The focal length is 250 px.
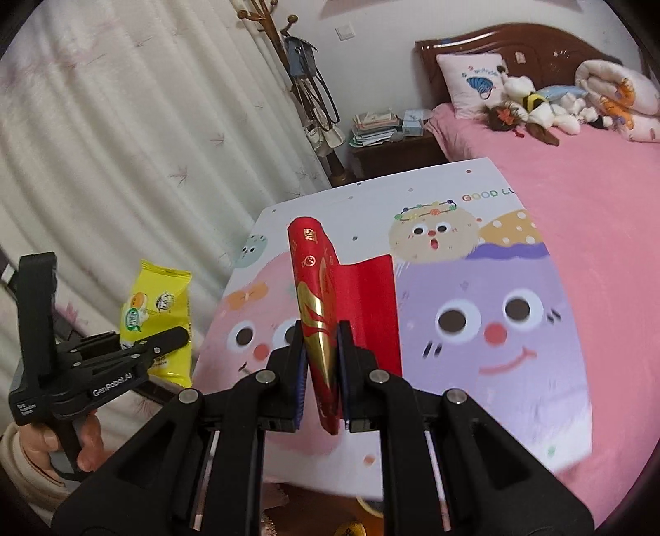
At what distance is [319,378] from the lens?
9.1 centimetres

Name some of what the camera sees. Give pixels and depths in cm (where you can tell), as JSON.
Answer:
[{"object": "coat rack", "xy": [276, 44]}, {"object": "board", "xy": [495, 351], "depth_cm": 27.1}]

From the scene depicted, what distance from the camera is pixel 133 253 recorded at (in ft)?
1.378

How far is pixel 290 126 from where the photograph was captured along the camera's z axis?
1105mm

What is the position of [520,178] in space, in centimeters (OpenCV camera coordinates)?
(66.0, -28.0, 64.6)

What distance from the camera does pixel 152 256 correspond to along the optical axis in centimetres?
46.1

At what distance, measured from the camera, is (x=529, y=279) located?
308mm

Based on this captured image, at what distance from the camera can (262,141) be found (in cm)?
84.8

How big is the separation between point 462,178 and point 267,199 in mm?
629

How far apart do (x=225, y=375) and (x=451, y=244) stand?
48.0 cm

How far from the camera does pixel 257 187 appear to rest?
0.814 metres

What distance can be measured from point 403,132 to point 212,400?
1.443 meters

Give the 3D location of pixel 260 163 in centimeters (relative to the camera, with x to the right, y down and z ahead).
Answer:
(-24.9, -35.8, 86.2)

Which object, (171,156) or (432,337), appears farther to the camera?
(171,156)

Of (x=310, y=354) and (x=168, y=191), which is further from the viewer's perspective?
(x=168, y=191)

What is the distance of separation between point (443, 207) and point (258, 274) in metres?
0.442

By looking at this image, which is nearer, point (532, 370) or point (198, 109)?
point (532, 370)

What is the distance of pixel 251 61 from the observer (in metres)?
0.834
